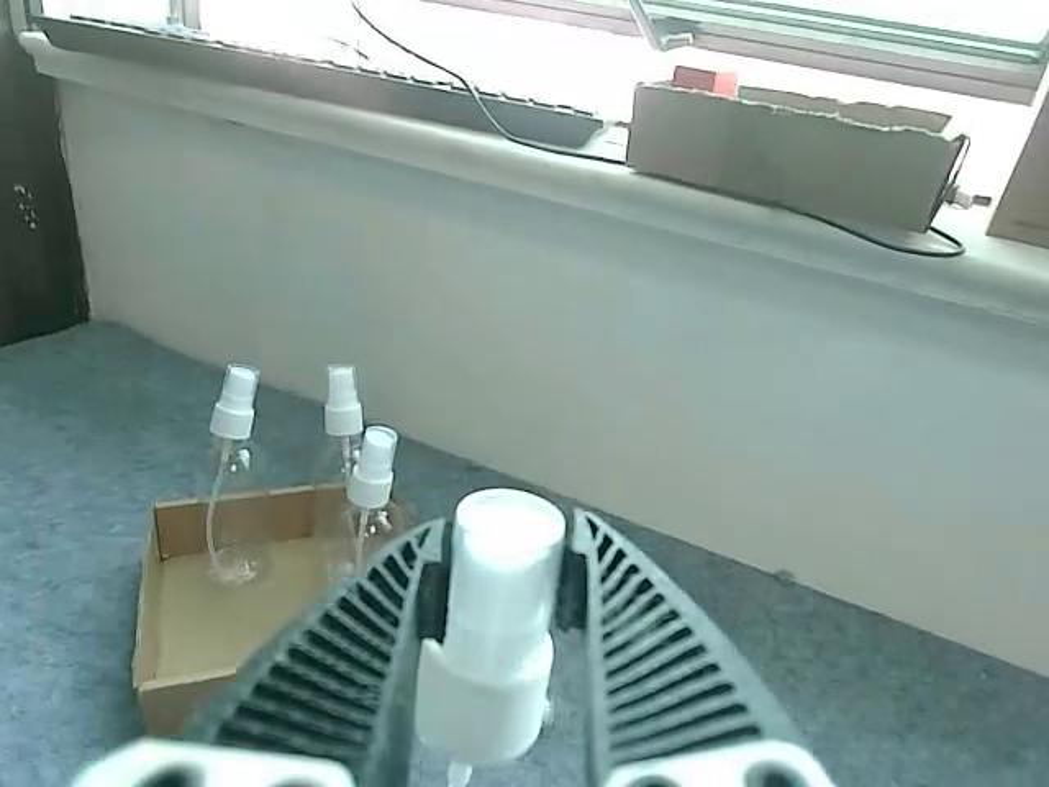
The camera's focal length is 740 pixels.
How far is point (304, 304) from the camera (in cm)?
64.7
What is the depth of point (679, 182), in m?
0.448
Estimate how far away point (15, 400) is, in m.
0.624
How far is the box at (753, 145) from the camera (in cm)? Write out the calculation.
Physical size ≈ 17.5 cm
Edges: (631, 127), (950, 176)
Apparent size = √((950 - 631)² + (176 - 127)²) = 323 px
Depth = focal length × physical size / apparent size = 740 × 17.5 / 323 = 40.1 cm
